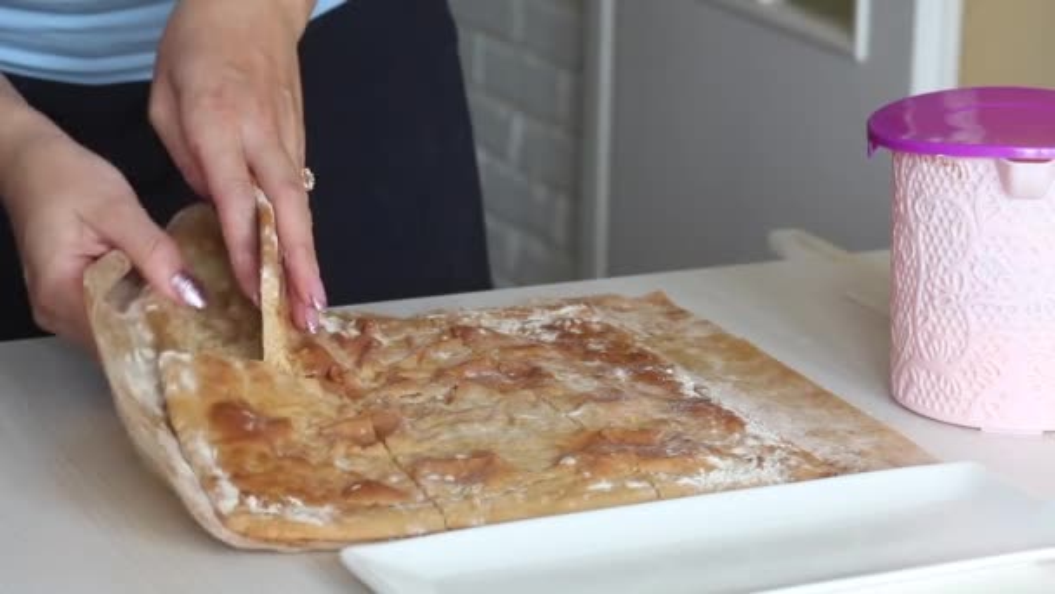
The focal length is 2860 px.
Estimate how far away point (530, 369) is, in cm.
145.3
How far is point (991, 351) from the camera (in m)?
1.402
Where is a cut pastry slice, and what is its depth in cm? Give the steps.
Pixel: (287, 454)
Endpoints: (162, 374), (432, 530)
Apparent span = √((432 − 162)² + (530 − 374)²) = 312 px
Physical span ≈ 14.5 cm
Depth = focal length × physical span ÷ apparent span = 2860 × 14.5 ÷ 312 = 132.9 cm
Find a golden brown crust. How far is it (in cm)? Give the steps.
Pixel: (446, 409)
Endpoints: (113, 388), (925, 457)
Apparent span = √((925 − 113)² + (457 − 388)²) = 815 px
Physical span ≈ 39.6 cm
Depth = focal length × physical span ÷ apparent span = 2860 × 39.6 ÷ 815 = 139.0 cm
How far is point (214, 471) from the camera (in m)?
1.309
